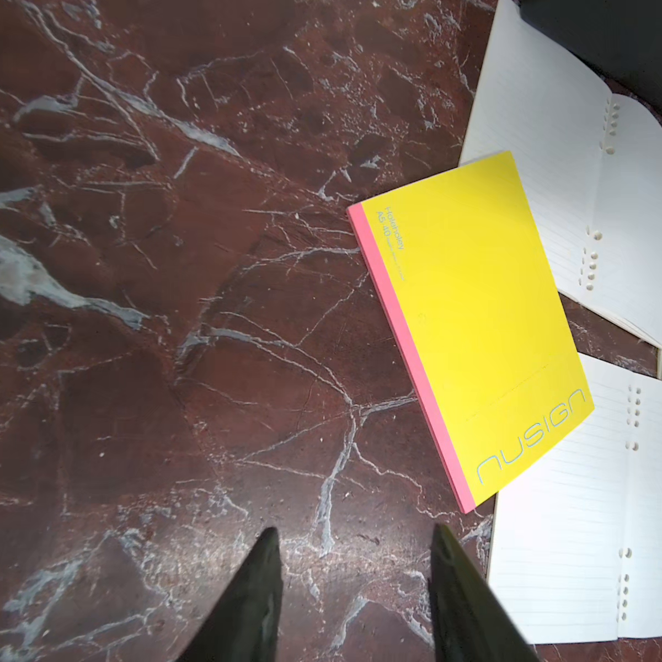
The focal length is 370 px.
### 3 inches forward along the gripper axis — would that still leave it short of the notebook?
yes

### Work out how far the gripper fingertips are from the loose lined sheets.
11.4 inches

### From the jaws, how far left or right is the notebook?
3.5 inches to the right

